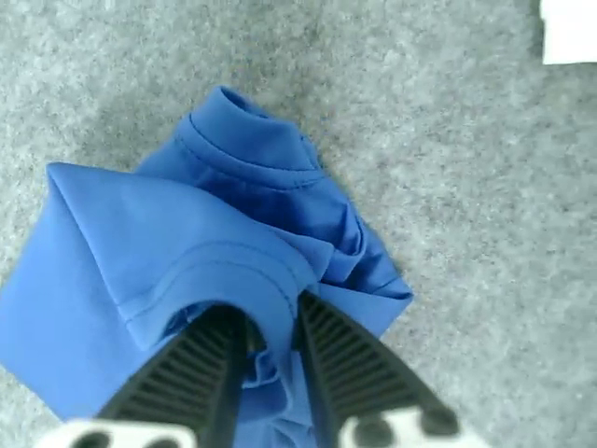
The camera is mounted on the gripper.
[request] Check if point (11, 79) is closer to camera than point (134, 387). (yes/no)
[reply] No
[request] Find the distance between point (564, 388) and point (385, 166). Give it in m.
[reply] About 0.132 m
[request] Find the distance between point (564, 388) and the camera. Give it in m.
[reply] About 0.194 m
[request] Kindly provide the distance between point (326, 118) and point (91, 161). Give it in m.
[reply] About 0.111 m
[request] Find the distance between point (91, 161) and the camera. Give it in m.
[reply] About 0.197 m
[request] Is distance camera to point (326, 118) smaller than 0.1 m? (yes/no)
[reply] No
